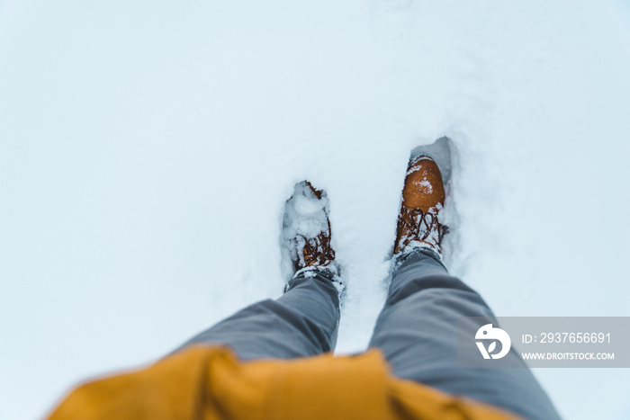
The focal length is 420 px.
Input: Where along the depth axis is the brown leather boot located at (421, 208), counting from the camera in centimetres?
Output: ~94 cm.
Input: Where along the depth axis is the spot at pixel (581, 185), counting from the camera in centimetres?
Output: ~87 cm.
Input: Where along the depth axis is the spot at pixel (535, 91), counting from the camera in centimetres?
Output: ~88 cm.
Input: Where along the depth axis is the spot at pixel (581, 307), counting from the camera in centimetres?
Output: ~87 cm.
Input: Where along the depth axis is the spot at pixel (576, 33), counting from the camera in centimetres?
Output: ~89 cm.
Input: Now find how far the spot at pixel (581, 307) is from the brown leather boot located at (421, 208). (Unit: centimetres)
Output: ~39 cm.
